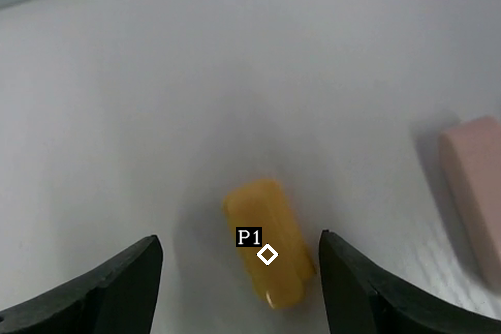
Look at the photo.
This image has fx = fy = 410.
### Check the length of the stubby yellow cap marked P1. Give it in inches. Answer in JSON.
{"answer_in": 1.8}

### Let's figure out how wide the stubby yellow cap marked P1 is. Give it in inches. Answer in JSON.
{"answer_in": 0.9}

